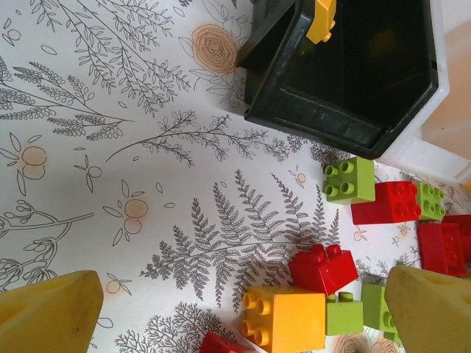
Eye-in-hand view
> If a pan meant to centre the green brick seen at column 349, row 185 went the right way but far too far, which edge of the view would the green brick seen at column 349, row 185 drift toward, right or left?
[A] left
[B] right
A
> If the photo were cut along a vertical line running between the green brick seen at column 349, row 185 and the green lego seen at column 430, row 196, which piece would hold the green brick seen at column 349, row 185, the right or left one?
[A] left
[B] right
A
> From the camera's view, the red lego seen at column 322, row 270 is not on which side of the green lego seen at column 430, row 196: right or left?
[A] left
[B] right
B
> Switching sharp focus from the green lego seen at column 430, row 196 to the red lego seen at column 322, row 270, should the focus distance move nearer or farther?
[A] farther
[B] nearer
B
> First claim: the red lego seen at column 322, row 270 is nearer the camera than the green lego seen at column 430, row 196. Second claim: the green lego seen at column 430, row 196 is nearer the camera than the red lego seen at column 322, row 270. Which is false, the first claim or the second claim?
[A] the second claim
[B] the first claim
A
